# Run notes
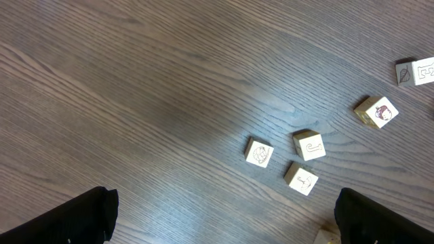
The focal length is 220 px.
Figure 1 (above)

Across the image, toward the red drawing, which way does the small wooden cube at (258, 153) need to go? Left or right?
right

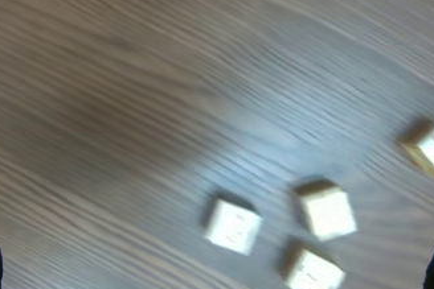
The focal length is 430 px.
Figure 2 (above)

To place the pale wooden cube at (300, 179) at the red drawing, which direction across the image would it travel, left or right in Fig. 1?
right

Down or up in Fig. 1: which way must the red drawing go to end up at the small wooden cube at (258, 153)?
down

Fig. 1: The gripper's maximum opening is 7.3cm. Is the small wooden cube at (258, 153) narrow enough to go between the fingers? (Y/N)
Y

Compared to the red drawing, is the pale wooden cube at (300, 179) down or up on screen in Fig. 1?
down

